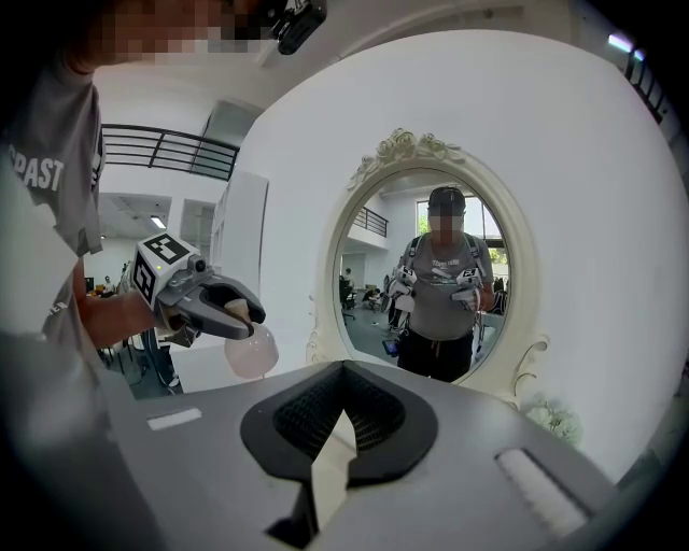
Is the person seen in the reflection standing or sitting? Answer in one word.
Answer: Standing
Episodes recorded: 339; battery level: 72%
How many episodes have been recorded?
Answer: 339 episodes
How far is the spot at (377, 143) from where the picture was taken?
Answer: 0.378 m
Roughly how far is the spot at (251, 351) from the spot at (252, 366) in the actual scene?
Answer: 0.019 m
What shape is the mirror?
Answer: An upright oval
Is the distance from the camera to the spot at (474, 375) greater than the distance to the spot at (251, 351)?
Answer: yes
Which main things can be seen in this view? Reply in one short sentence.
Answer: There is an ornate framed mirror, a person, a gripper with black-and-white markers, a pinkish rounded object, and a black railing.
